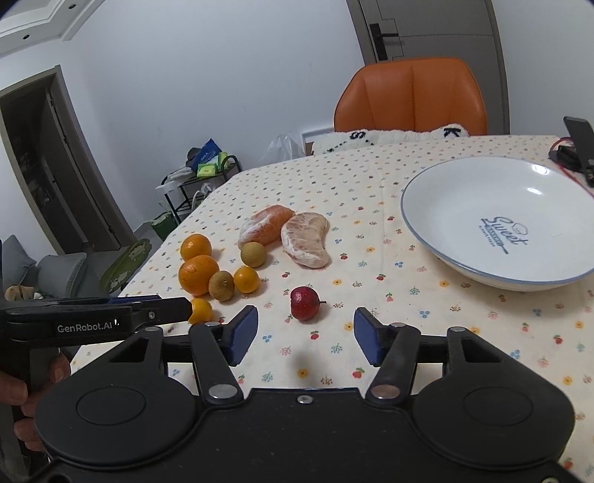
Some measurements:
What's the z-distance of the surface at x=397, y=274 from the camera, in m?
Approximately 0.222 m
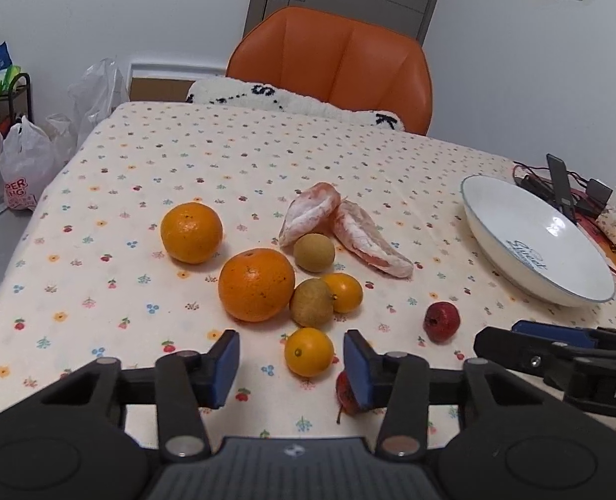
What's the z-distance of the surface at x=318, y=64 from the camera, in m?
Approximately 0.813 m
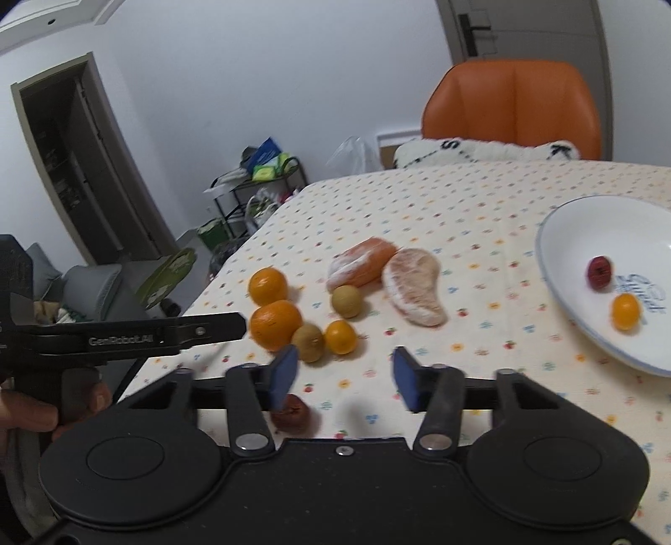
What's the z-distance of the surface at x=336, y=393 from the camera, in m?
Approximately 0.202 m
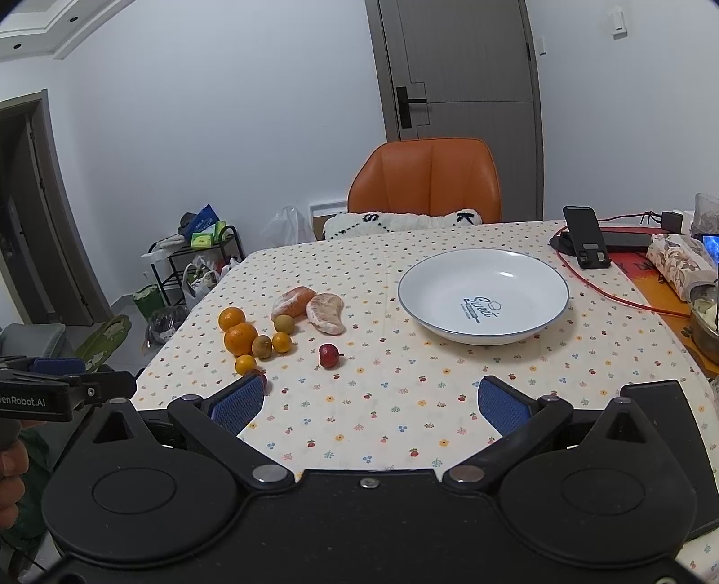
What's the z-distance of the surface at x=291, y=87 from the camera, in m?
Approximately 1.570 m
